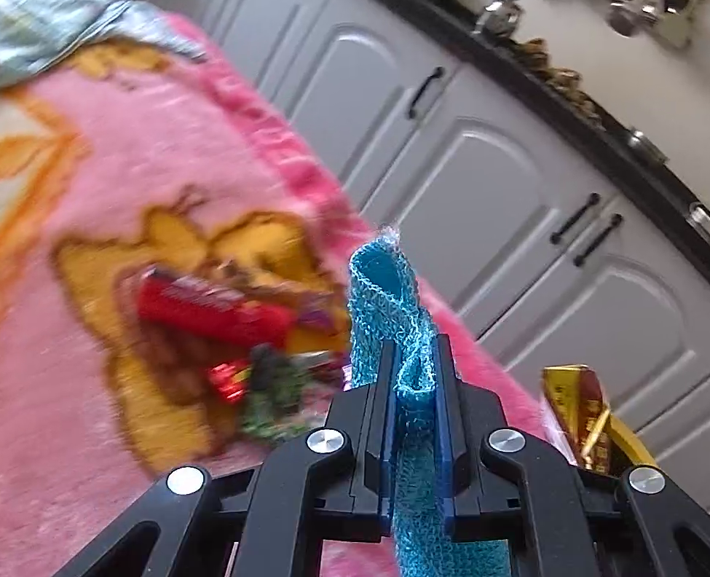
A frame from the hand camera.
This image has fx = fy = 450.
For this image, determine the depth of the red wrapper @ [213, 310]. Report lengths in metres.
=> 0.243 metres or so.
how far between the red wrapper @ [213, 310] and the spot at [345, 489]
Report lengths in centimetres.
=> ~18.5 centimetres
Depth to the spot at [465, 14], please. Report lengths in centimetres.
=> Depth: 117.4 centimetres.
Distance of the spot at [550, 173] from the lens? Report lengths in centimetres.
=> 75.0 centimetres from the camera.
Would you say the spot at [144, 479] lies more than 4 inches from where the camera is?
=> yes
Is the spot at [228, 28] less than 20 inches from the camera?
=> no
